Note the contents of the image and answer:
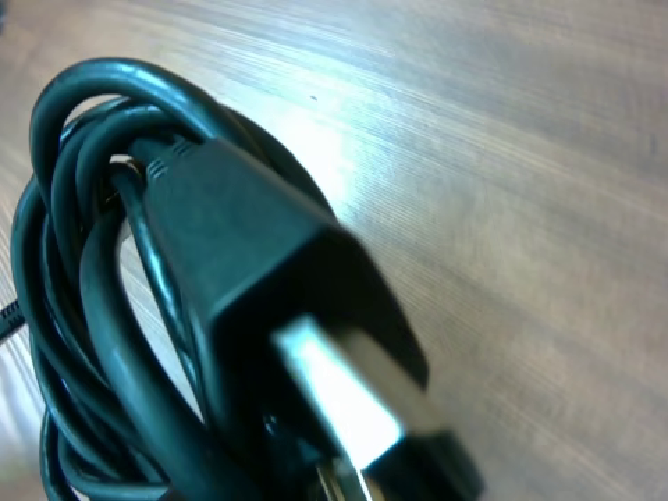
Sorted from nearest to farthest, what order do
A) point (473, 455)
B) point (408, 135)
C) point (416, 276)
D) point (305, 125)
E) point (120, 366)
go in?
point (120, 366) → point (473, 455) → point (416, 276) → point (408, 135) → point (305, 125)

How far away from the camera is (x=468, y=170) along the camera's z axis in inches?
11.25

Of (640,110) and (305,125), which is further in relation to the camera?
(305,125)

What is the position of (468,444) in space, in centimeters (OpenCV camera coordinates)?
(7.2, 10.5, 24.9)

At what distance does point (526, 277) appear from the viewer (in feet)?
0.85

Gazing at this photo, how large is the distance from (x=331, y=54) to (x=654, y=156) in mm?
221

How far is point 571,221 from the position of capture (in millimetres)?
258

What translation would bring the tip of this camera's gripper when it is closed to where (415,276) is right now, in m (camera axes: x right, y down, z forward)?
(0.056, -0.019, 0.187)

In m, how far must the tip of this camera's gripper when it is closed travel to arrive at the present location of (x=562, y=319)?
0.20

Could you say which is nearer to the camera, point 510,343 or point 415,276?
point 510,343

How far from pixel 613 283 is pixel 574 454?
0.291 feet

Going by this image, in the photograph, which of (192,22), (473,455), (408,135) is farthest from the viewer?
(192,22)

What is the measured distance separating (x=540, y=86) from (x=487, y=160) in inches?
2.15

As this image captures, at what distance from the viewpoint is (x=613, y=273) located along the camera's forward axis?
245 millimetres

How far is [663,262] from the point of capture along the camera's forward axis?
238 mm

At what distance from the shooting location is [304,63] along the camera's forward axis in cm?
35.4

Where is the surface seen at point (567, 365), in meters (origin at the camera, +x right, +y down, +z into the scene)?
(0.120, 0.060, 0.242)

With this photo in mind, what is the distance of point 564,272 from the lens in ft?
0.83

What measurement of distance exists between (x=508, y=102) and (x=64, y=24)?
50.5cm

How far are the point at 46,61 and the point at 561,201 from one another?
551mm

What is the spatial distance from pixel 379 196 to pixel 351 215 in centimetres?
2.2

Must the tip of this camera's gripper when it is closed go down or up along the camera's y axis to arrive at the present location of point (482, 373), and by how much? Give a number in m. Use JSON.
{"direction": "down", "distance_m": 0.033}

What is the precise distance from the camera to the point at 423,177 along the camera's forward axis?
0.29 metres

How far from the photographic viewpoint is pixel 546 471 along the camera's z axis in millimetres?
234

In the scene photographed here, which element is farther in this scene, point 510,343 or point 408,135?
point 408,135

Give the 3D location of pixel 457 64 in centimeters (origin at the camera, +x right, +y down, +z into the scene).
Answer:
(8.2, -12.4, 30.6)

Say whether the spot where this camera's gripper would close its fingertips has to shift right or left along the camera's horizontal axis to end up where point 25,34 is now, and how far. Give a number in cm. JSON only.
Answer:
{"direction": "left", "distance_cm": 37.7}
